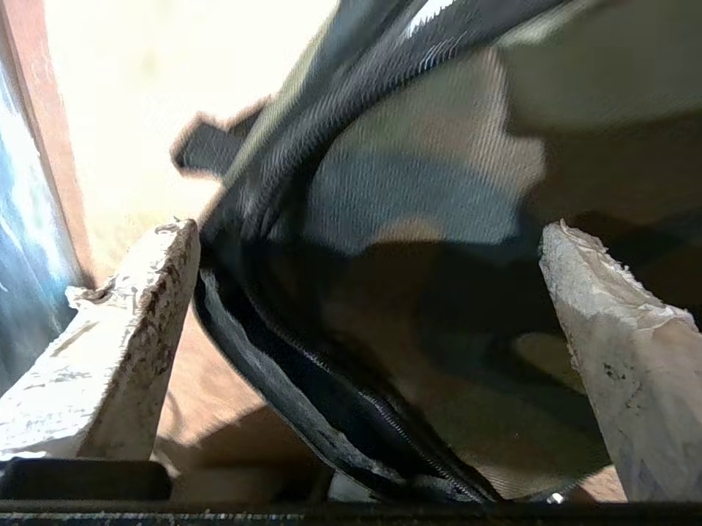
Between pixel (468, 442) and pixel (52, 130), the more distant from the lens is pixel (52, 130).
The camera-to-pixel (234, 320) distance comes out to 19.4 centimetres.
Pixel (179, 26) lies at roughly 37.1 centimetres from the camera.
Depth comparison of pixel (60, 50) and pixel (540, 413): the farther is pixel (60, 50).
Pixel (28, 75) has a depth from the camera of 42.9 centimetres.
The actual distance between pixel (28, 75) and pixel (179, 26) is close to 17.8 centimetres.
